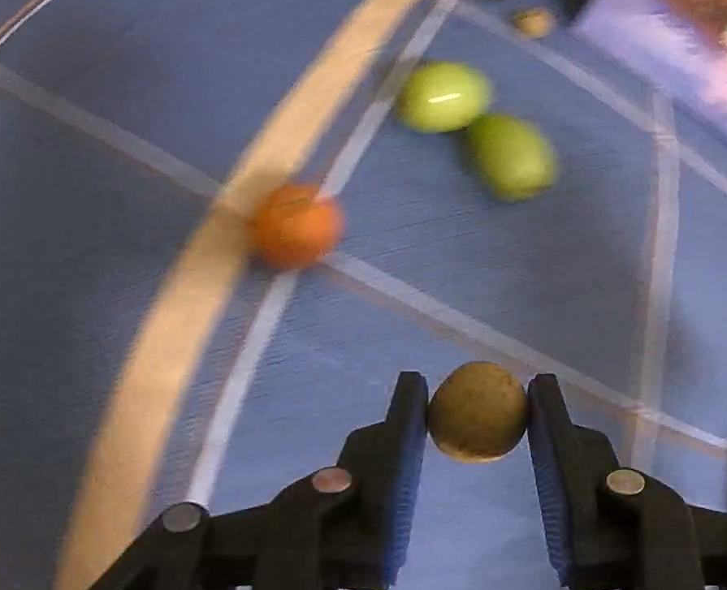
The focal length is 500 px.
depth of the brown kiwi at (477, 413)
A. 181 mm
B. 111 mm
B. 111 mm

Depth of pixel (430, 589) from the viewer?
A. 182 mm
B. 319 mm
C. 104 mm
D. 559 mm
A. 182 mm

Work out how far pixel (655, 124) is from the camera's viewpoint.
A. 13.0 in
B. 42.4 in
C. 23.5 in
A. 13.0 in

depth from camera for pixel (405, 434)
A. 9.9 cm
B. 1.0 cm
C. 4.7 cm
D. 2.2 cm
A. 9.9 cm

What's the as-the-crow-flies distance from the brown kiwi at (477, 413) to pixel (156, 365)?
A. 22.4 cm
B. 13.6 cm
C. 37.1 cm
B. 13.6 cm

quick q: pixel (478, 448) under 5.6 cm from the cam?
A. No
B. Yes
A. No

